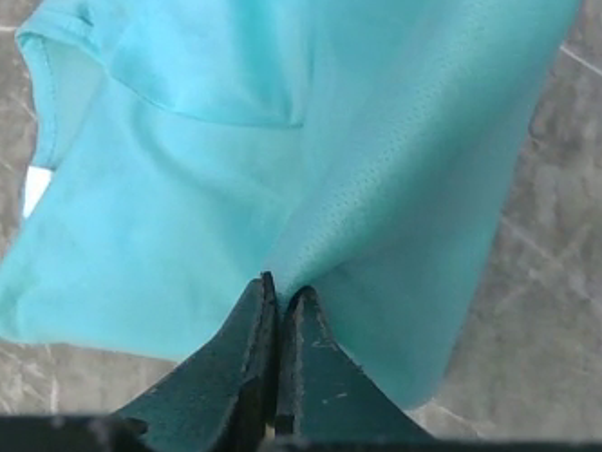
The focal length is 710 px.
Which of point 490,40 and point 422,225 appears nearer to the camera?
point 490,40

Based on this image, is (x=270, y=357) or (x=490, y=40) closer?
(x=270, y=357)

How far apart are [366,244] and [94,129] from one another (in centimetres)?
22.5

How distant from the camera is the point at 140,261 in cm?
32.1

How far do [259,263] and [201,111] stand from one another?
74mm

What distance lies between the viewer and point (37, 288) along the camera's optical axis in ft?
1.092

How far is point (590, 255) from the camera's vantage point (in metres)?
0.292

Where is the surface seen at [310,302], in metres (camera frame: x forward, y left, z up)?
(0.131, -0.002, -0.014)

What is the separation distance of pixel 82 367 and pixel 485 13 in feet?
0.878

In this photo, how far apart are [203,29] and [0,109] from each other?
12.8 centimetres

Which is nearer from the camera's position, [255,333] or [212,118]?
[255,333]

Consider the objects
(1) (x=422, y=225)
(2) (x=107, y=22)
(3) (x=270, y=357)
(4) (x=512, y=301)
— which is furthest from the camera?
(2) (x=107, y=22)

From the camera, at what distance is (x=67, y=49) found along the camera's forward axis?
1.166 feet

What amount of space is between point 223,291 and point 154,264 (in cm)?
3.4

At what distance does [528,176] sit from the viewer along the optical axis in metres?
0.303

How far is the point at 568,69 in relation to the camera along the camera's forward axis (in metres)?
0.307

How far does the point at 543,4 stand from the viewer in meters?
0.140

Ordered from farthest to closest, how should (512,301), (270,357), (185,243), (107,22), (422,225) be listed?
(107,22), (185,243), (512,301), (422,225), (270,357)

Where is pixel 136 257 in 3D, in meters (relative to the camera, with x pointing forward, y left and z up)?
(0.321, 0.074, -0.014)

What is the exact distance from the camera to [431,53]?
140 millimetres

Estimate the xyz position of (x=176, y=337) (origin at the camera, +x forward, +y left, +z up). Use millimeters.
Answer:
(315, 55, -49)

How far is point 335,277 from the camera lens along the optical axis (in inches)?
5.81
